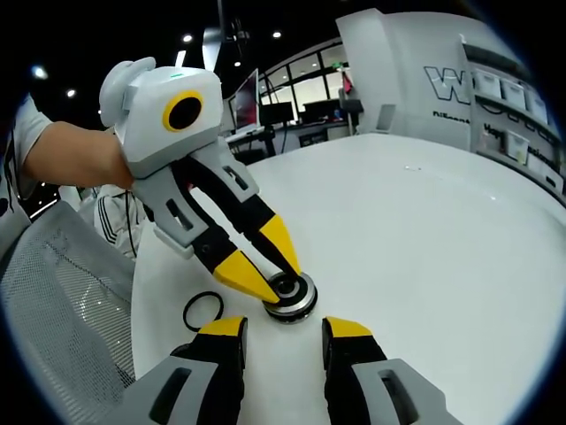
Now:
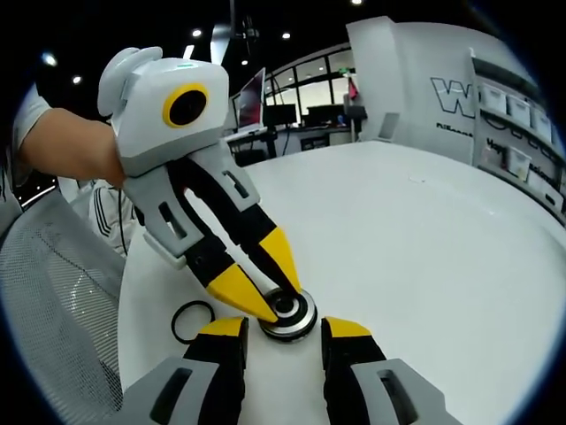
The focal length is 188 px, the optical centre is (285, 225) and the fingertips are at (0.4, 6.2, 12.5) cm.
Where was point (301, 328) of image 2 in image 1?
[302, 307]
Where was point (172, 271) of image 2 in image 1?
[181, 263]
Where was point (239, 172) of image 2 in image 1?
[238, 166]
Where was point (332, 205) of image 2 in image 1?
[331, 197]
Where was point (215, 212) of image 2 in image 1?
[218, 204]
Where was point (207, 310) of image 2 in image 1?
[216, 299]
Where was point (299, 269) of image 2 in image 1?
[298, 254]
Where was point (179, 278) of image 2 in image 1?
[188, 271]
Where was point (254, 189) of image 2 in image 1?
[253, 181]
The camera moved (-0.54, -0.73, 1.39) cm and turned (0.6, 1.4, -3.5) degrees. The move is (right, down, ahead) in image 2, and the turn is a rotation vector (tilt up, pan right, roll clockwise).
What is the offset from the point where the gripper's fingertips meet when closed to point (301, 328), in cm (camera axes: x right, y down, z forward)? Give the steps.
In image 1: (302, 307)
Lens distortion: too large to triangulate
Depth by eye ≈ 10.8 cm
Right of the camera ≈ 1.1 cm
Down from the camera ≈ 6.7 cm
From the fingertips = (right, down, depth) - fingertips = (1.1, 6.7, 10.8) - (0.4, 6.2, 12.5) = (0.7, 0.5, -1.7) cm
Would the fingertips close on that exact spot? yes
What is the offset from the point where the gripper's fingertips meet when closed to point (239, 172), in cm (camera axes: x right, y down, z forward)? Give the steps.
In image 1: (238, 166)
Lens distortion: small
With the camera's turn undone = (238, 166) rotated by (-0.6, -1.4, 3.5) degrees = (237, 165)
Shift in y = 165 - 172 = -7 px, too small to triangulate
Depth by eye ≈ 13.2 cm
Right of the camera ≈ -3.4 cm
Down from the camera ≈ -3.9 cm
From the fingertips = (right, down, depth) - fingertips = (-3.4, -3.9, 13.2) - (0.4, 6.2, 12.5) = (-3.8, -10.1, 0.7) cm
Would the fingertips close on that exact spot? no
